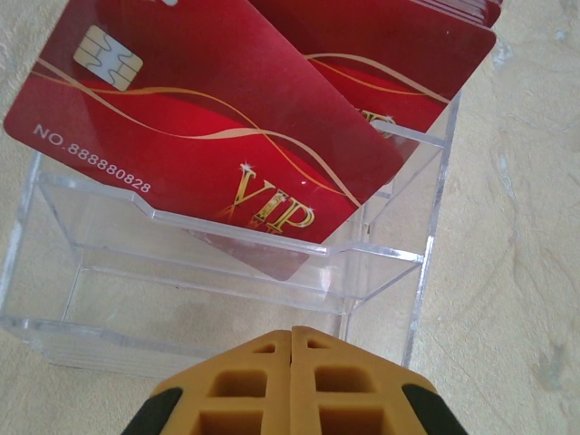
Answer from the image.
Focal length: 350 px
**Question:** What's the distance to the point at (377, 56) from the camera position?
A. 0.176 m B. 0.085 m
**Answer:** B. 0.085 m

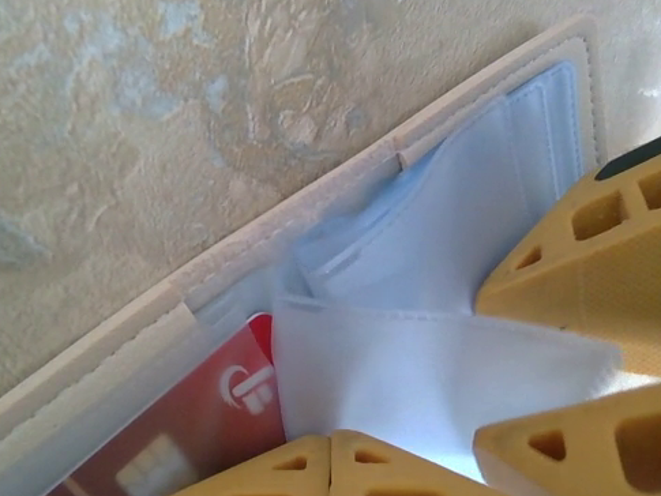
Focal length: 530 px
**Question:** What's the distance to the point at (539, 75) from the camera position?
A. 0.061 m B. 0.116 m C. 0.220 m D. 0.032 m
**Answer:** B. 0.116 m

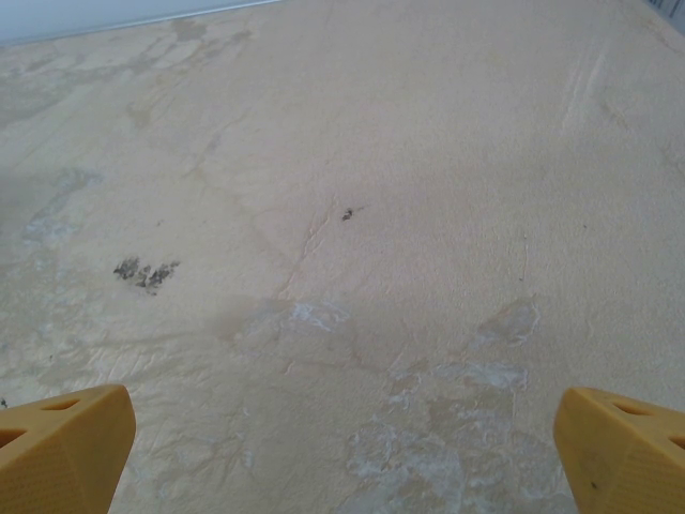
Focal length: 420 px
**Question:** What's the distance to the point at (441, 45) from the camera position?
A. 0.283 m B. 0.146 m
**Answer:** A. 0.283 m

